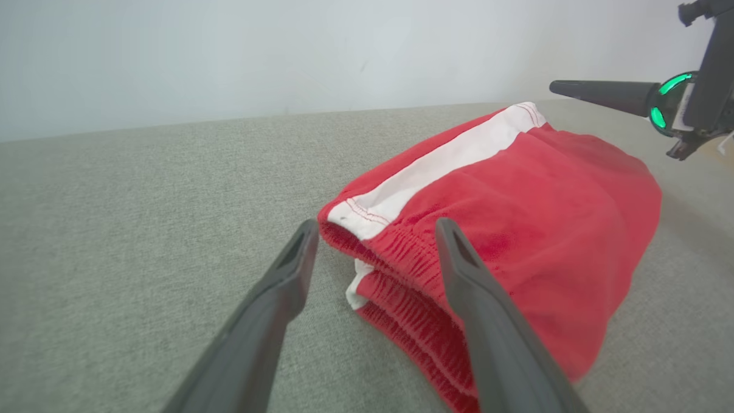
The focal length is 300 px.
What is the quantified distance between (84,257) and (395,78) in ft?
1.451

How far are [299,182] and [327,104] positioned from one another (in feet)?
0.889

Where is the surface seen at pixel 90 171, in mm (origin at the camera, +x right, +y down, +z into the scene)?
(-202, -26, 214)

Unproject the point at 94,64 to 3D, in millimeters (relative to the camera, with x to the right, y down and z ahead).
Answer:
(-304, -159, 320)

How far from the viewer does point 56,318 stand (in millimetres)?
135

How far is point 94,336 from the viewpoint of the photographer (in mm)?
132

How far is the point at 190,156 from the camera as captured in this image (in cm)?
24.0

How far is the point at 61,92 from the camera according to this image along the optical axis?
0.325 meters

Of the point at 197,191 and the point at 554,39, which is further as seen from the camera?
the point at 554,39

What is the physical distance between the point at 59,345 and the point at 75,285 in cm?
3.2

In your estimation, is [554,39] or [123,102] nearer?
[123,102]

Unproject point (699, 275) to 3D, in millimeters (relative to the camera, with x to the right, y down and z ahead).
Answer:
(266, 56, 223)

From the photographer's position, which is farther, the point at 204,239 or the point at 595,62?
the point at 595,62

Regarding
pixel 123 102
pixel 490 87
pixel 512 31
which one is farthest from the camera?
pixel 490 87

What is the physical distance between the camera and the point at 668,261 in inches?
8.94

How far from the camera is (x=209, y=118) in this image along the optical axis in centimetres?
40.6

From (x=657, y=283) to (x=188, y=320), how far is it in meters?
0.304

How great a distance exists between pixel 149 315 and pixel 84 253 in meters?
0.061

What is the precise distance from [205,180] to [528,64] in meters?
0.605

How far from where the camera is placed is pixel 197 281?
0.157 metres

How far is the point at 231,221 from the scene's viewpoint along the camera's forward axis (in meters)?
0.190

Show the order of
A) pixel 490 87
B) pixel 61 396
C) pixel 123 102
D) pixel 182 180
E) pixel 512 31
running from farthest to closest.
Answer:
pixel 490 87 → pixel 512 31 → pixel 123 102 → pixel 182 180 → pixel 61 396

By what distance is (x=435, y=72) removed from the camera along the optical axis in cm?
49.6
